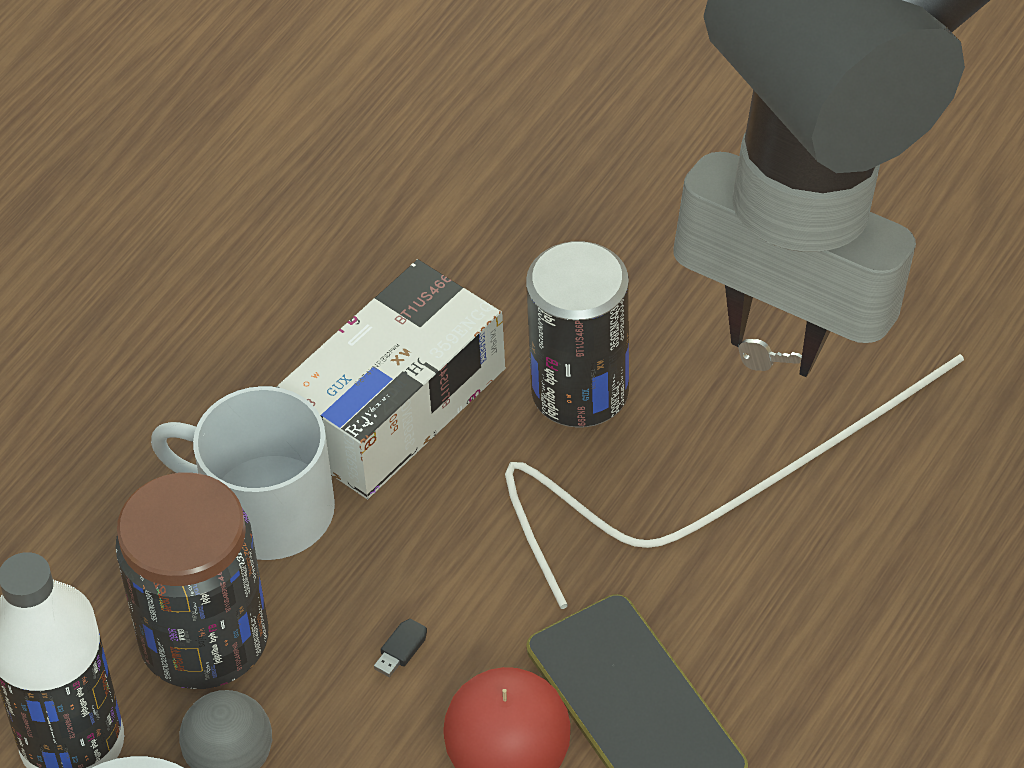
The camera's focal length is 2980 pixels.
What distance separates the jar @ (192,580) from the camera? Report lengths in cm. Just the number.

179

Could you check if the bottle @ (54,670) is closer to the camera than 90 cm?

no

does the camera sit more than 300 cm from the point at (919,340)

no

